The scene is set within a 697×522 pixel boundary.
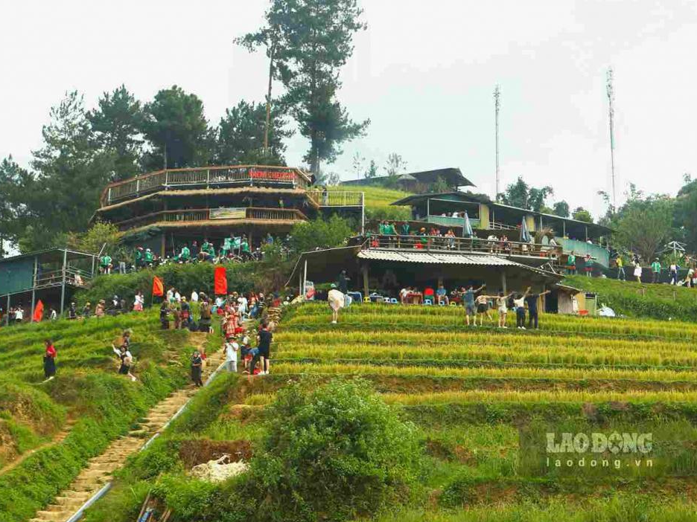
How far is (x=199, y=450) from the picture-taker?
2269cm

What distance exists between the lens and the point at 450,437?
25.3 metres

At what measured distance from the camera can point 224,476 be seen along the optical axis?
2091 cm

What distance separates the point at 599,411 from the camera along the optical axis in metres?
27.8

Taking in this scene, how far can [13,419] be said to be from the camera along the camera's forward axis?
2612 centimetres

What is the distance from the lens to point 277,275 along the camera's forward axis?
51.1 meters

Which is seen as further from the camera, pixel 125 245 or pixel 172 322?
pixel 125 245

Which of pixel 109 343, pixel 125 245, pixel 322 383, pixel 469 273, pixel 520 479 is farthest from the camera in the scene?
pixel 125 245

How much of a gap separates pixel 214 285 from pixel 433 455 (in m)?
27.3

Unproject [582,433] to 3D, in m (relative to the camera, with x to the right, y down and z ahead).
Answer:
(5.04, 3.72, 23.29)

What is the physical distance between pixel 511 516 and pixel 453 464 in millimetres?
4447

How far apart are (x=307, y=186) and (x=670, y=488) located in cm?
4712

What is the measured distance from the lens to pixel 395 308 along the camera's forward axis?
4157 cm

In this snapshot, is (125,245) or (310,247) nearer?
(310,247)

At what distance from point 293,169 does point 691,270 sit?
23.4 m

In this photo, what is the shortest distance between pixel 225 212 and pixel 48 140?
23224mm

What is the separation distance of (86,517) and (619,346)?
2265 centimetres

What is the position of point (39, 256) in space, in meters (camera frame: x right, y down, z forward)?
(-15.30, -0.20, 53.54)

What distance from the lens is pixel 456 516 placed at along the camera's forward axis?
1885 cm

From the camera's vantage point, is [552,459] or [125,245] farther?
[125,245]

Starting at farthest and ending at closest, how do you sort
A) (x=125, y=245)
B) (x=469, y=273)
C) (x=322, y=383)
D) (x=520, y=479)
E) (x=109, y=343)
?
(x=125, y=245) → (x=469, y=273) → (x=109, y=343) → (x=322, y=383) → (x=520, y=479)

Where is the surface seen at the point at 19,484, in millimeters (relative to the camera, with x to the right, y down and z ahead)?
(-6953, 4733, 22917)

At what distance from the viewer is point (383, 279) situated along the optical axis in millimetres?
47222
